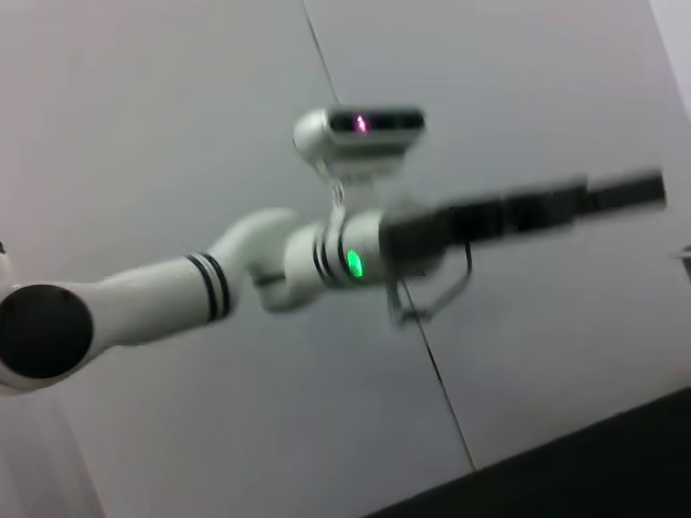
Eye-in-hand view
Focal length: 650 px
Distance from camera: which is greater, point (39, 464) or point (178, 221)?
Point (39, 464).
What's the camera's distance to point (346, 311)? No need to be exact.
76 centimetres.
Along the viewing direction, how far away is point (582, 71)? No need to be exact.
82 centimetres.
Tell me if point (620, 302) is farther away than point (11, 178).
Yes.
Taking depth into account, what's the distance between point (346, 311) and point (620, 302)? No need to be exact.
35 centimetres.
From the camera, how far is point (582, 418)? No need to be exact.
81 centimetres.
